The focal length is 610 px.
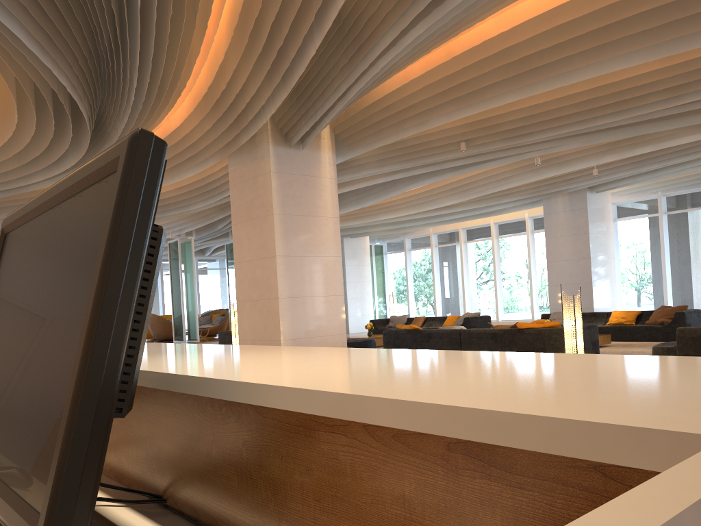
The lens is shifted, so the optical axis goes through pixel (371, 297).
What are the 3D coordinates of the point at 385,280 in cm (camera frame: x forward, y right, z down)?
(2417, 54, -70)

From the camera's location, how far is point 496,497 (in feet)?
1.37

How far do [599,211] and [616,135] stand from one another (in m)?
5.95

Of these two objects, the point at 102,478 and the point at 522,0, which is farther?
the point at 522,0

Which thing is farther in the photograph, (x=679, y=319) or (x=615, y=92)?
(x=679, y=319)

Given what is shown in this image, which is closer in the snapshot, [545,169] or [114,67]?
[114,67]

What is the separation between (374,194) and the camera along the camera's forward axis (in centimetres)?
1451

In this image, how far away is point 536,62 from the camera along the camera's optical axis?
22.6 feet

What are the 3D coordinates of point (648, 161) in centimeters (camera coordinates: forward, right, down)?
(1235, 564, -277)

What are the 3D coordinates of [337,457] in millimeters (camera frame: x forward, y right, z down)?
(548, -31, 143)

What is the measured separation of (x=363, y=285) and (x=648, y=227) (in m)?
10.1

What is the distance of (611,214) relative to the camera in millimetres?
15910

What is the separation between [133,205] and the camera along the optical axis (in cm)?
51

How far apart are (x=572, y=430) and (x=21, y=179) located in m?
12.2

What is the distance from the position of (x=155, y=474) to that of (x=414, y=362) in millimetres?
457

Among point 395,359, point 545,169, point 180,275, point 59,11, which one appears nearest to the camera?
point 395,359

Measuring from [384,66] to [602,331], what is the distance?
8.16 m

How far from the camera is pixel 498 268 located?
20331 millimetres

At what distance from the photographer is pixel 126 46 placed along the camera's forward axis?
636cm

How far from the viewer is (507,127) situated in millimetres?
9446

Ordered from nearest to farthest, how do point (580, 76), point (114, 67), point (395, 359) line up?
point (395, 359) → point (114, 67) → point (580, 76)

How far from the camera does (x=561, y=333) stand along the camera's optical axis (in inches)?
331

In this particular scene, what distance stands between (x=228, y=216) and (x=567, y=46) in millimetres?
11349
